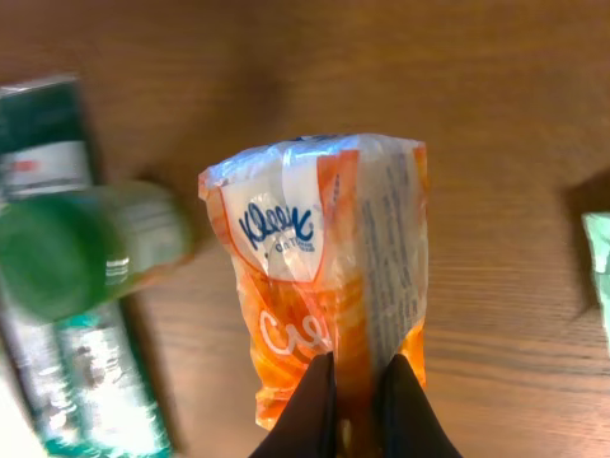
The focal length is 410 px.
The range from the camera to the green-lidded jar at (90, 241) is 20.5 cm.
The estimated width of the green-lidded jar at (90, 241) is 6.0 cm.
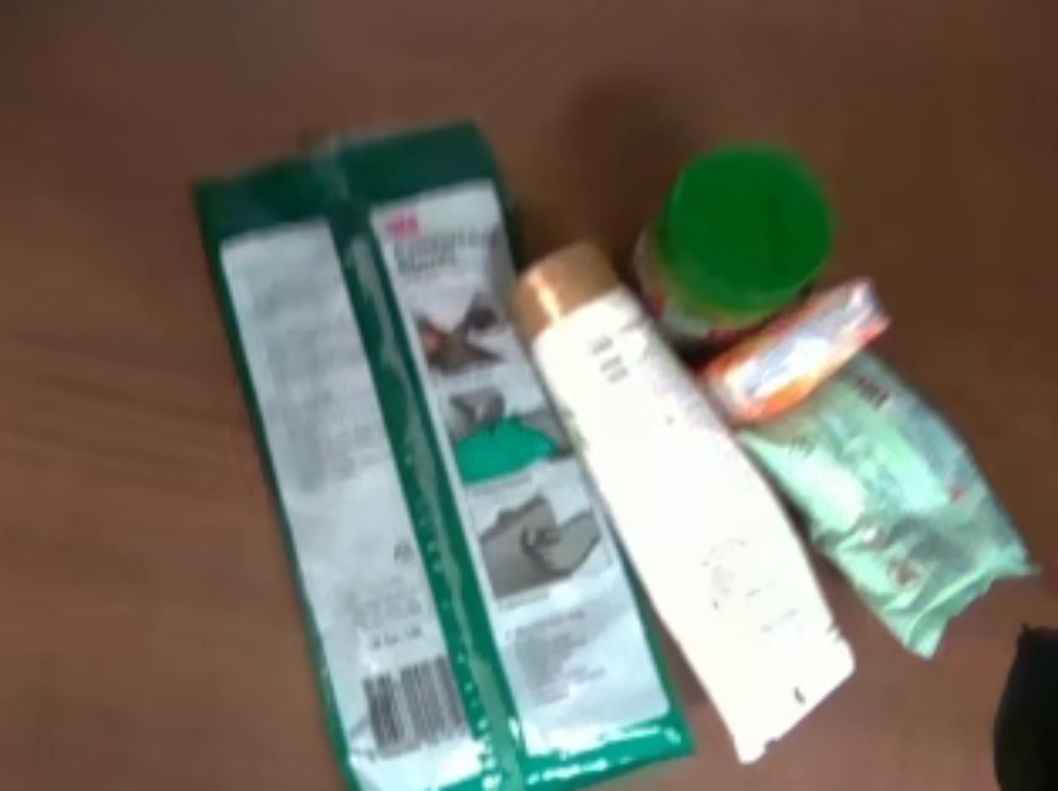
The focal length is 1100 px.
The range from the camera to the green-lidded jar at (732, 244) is 42.9 cm.
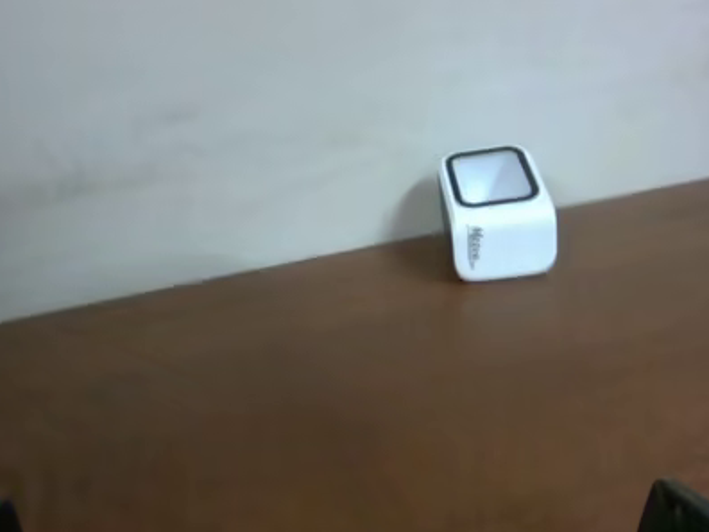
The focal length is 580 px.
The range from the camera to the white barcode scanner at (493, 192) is 51.9 cm.
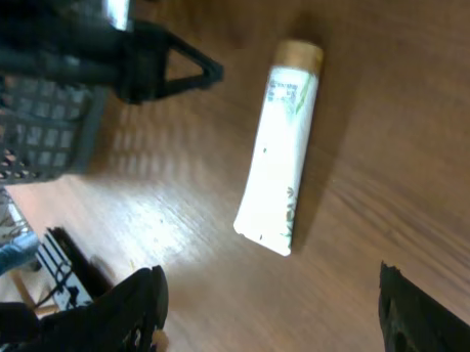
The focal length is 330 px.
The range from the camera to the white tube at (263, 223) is 35.0 cm.
